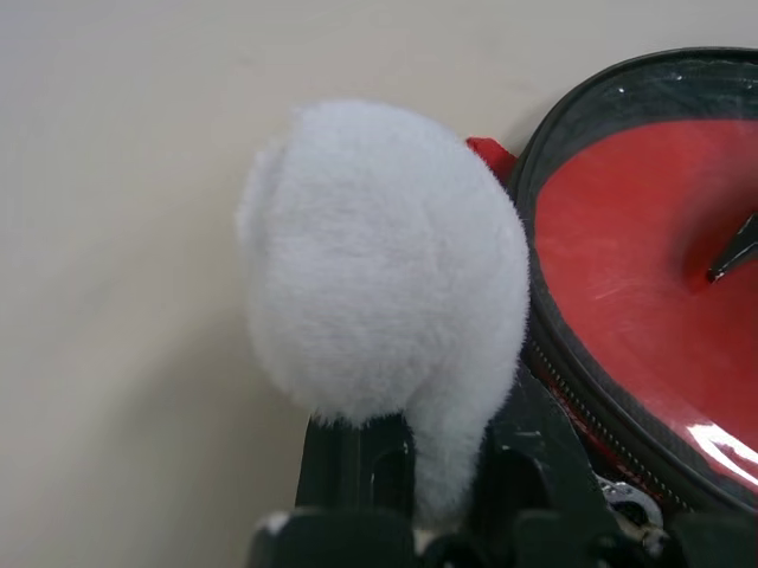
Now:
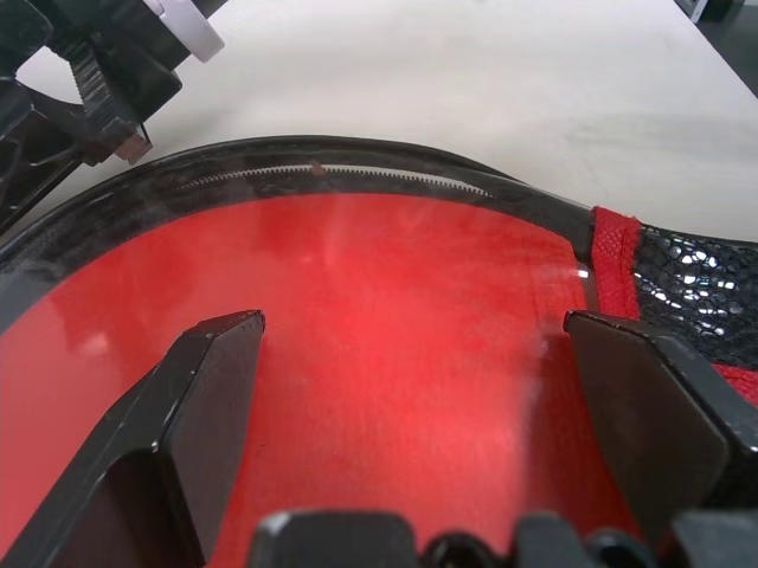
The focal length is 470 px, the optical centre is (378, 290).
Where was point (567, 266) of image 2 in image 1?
out of view
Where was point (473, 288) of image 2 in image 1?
out of view
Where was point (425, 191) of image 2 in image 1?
out of view
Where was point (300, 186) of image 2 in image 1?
out of view
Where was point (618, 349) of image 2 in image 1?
on the gripper
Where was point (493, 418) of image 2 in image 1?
out of view
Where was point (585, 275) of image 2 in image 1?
out of view
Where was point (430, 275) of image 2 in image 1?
out of view
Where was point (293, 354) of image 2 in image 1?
out of view
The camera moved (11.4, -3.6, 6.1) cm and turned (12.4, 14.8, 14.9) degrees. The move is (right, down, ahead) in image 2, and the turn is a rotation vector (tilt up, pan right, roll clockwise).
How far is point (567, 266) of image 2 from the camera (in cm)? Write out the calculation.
Same point in image 1: out of view, so can't triangulate
Estimated depth ≈ 11.6 cm
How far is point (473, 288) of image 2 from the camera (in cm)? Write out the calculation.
Same point in image 1: out of view, so can't triangulate
Estimated depth ≈ 11.4 cm
